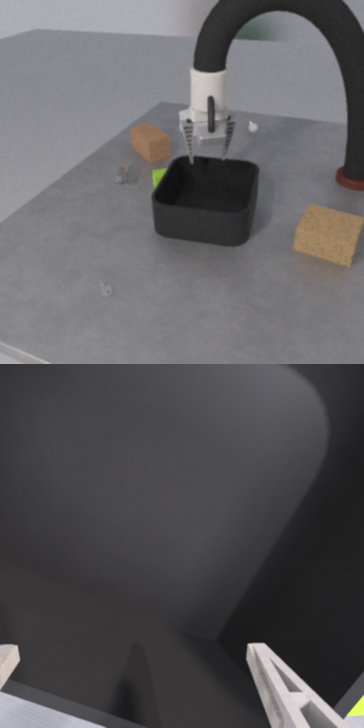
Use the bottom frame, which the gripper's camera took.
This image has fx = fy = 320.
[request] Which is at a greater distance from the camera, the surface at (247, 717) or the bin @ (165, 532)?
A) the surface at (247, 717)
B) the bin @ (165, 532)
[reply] B
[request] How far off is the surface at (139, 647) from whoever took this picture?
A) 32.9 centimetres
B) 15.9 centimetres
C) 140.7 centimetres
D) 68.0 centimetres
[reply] B
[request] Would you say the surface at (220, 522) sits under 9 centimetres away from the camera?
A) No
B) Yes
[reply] A
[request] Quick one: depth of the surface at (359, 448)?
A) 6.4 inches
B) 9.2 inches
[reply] A
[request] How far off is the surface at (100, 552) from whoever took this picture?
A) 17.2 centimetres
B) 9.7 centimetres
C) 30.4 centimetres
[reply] A
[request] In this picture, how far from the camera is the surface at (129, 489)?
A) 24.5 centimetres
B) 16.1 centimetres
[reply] B
